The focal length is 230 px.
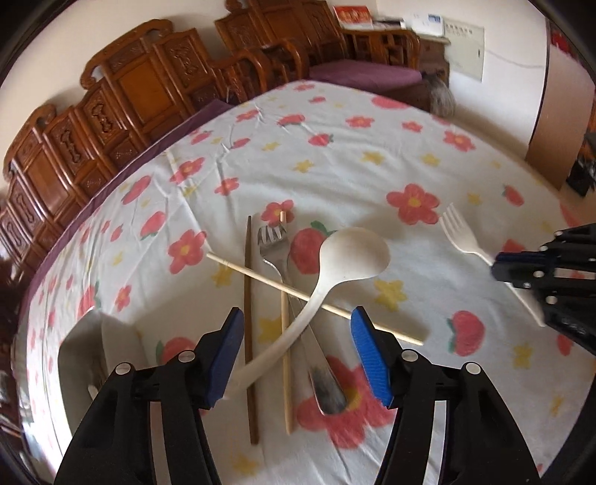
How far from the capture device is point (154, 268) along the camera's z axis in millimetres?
232

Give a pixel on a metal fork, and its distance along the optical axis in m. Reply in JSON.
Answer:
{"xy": [276, 254], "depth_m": 0.195}

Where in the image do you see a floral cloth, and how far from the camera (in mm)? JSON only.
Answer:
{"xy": [354, 168], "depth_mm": 245}

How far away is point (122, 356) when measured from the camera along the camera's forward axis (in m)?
0.140

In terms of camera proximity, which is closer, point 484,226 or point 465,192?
point 484,226

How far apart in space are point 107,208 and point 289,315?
1.571 feet

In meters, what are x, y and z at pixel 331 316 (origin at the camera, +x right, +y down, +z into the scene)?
(0.025, 0.046, 0.164)

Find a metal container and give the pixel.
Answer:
(79, 354)

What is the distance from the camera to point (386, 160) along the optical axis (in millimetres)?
242

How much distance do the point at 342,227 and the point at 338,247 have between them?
0.152 feet

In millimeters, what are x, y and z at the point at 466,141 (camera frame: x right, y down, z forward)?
(252, -167, 240)

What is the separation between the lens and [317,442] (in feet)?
0.379

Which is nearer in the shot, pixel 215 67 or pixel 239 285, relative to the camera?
pixel 239 285

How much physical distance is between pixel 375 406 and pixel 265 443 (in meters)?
0.082

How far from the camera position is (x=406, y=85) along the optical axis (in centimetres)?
68.8

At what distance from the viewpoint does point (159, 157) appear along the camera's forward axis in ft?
1.351

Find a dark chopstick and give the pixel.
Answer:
(248,317)

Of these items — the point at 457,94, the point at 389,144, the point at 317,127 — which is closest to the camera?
the point at 389,144

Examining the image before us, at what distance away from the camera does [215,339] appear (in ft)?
0.285

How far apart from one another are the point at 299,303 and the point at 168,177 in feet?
1.093

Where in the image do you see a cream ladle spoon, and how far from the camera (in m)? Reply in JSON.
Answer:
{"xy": [354, 254], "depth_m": 0.158}

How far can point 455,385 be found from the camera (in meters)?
0.058
